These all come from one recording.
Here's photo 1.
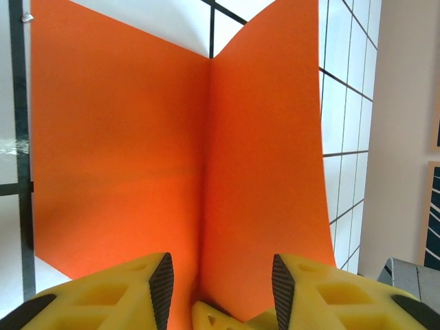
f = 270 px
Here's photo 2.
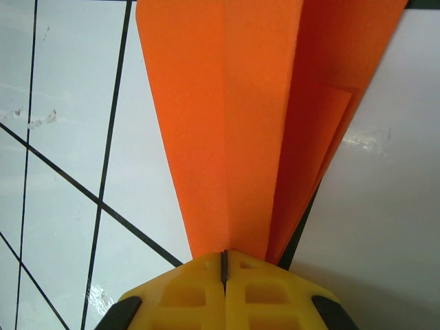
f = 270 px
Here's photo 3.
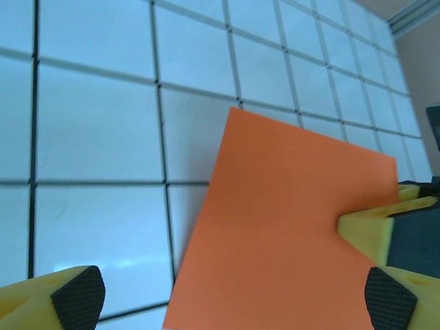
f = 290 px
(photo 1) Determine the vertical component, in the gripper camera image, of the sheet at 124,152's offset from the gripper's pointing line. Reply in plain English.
Roughly 2 cm up.

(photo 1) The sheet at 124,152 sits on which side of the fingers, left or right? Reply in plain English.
Going by the photo, left.

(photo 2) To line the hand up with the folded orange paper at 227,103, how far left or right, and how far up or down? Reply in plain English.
0 cm to the right and 5 cm up, then it's aligned.

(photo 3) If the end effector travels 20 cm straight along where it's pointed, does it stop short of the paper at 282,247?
No.

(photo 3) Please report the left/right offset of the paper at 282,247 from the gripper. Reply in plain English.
Close to 4 cm to the right.

